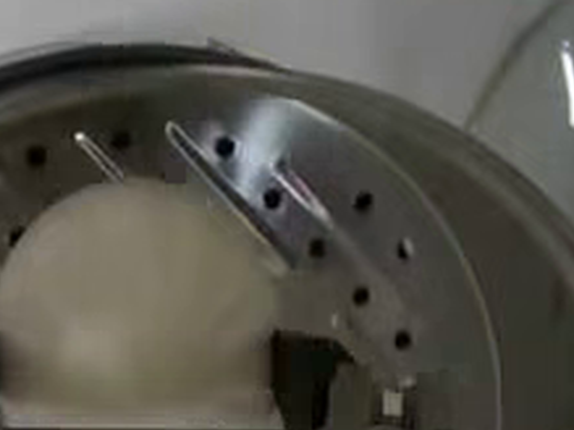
extra camera distance the spot at pixel (x=543, y=14) compared to the spot at pixel (x=336, y=197) (centimeters) = 19
estimated depth of the spot at pixel (x=174, y=150) (centimeters) = 28
the spot at pixel (x=543, y=407) observed depth (centimeters) = 33
distance between the spot at pixel (x=543, y=14) and the spot at pixel (x=423, y=166) (centimeters) = 24
the spot at pixel (x=423, y=166) distance from lens (centimeters) = 29
depth at the spot at pixel (x=357, y=158) (centimeters) = 30
